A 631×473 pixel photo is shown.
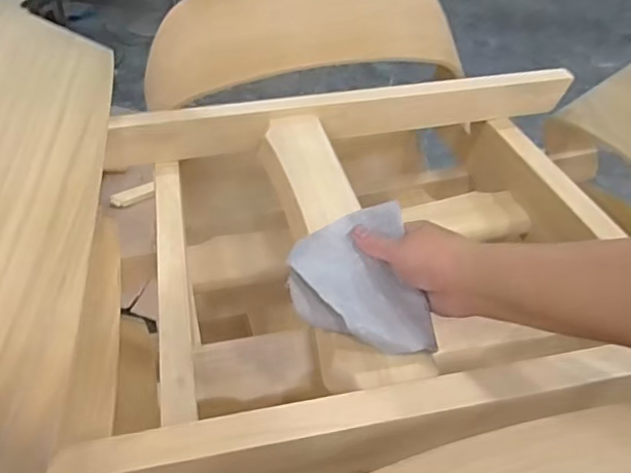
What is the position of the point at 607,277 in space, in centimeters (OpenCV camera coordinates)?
(16.3, 2.4, 33.2)

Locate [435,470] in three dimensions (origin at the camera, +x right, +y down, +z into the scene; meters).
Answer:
(0.061, 0.120, 0.290)

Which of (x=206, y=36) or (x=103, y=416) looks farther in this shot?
(x=206, y=36)

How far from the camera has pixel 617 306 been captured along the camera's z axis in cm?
33.4

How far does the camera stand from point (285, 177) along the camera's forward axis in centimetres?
64.4

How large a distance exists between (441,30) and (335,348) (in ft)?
2.002

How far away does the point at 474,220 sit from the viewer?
0.769 metres

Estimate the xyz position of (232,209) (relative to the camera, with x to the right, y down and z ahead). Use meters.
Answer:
(-0.134, -0.042, 0.900)

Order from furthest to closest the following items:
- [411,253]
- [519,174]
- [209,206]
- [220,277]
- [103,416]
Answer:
[209,206] → [519,174] → [220,277] → [103,416] → [411,253]

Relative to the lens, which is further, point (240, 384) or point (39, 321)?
point (240, 384)

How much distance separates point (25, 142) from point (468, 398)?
13.81 inches

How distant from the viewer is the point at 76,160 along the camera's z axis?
0.386 meters

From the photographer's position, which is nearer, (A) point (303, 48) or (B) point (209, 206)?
(A) point (303, 48)

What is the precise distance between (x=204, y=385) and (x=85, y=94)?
0.268 meters

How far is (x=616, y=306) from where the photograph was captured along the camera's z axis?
33.5 cm

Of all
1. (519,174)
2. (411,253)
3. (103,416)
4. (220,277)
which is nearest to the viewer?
(411,253)

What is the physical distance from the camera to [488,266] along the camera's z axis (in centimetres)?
40.8

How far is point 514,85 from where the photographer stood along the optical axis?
816 millimetres

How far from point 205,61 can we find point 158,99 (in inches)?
3.78

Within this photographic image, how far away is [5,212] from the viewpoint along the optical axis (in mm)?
334

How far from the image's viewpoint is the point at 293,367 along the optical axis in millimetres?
517

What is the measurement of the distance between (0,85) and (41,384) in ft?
0.711

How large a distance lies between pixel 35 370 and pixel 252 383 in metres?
0.226
